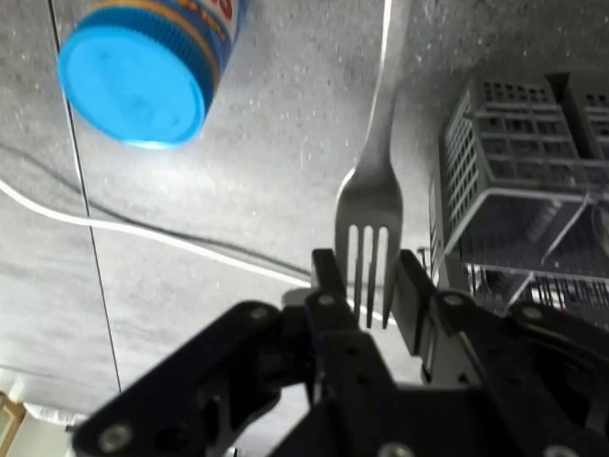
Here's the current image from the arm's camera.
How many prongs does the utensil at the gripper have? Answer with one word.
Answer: Four
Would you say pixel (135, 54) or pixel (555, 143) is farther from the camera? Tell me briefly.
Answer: Pixel (555, 143), I'd say.
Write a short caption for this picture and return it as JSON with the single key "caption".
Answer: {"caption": "A black gripper reaching toward a metal fork on a grey surface"}
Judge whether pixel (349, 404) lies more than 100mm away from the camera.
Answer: no
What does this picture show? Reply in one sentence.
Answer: A black gripper is positioned at the prongs of a metal fork on a grey surface, with a blue-lidded jar, a white cable and a dark slotted basket nearby.
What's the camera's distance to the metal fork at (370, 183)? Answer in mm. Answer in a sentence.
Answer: The camera is 165mm from the metal fork at (370, 183).
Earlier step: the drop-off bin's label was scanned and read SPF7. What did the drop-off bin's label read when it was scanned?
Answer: The drop-off bin's label read SPF7.
